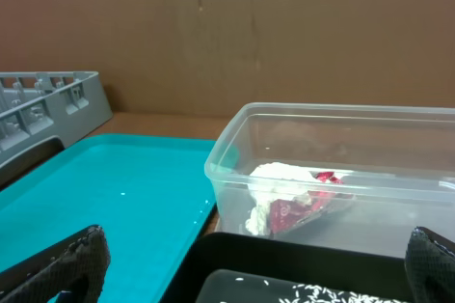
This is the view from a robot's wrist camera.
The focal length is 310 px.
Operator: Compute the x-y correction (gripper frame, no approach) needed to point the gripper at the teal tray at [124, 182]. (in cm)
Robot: Left 19.4cm, down 19.2cm.
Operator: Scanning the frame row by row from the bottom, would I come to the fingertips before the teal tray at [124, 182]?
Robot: Yes.
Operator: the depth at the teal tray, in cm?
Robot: Roughly 45.7cm.
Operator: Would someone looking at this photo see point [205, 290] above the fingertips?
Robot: No.
